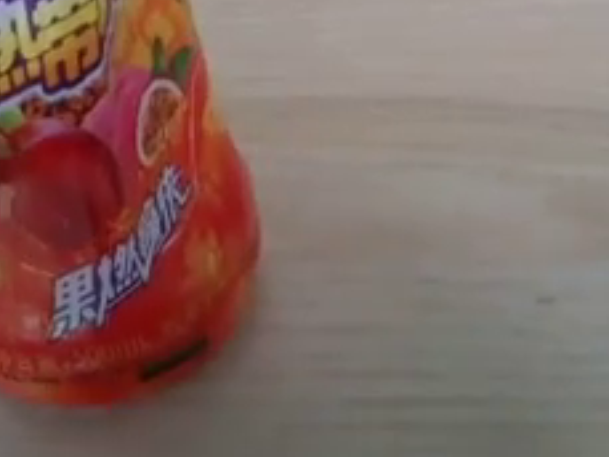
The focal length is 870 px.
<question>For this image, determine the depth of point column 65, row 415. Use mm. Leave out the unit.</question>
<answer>152</answer>
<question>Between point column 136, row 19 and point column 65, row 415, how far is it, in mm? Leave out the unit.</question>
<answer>73</answer>
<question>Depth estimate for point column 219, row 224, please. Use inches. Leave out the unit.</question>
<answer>6</answer>
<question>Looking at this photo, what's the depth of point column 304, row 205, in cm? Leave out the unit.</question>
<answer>19</answer>
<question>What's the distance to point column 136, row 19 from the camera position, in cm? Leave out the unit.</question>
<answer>12</answer>
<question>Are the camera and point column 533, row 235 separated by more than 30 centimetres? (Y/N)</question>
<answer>N</answer>
